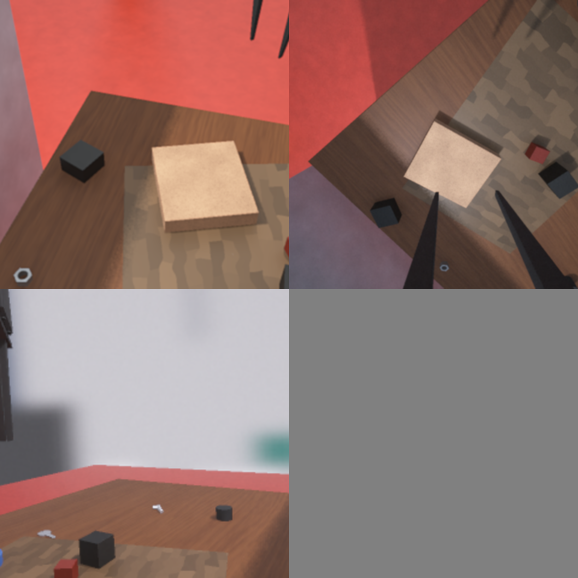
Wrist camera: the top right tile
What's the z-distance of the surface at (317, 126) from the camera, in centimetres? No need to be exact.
116 centimetres.
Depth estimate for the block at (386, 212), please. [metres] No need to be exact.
0.39 metres.
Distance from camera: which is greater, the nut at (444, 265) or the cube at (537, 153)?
The nut.
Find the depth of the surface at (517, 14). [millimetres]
282 millimetres.
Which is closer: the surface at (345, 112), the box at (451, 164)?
The box at (451, 164).
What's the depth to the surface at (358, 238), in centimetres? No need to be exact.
54 centimetres.
